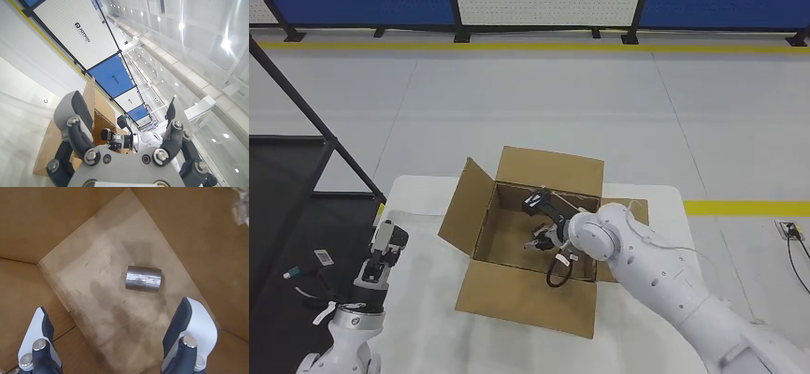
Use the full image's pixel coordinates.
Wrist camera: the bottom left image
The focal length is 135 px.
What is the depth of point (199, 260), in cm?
16.5
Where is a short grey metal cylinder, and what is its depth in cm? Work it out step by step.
Position in the image: (143, 281)
Endpoints: (143, 291), (145, 267)
Size in pixels = √((145 - 143)² + (291 - 267)²) = 24 px
True size ≈ 3.8 cm
Distance from the camera = focal length × true size / size in pixels = 135 × 3.8 / 24 = 21.4 cm
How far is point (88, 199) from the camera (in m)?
0.197
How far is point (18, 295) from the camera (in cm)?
18.0
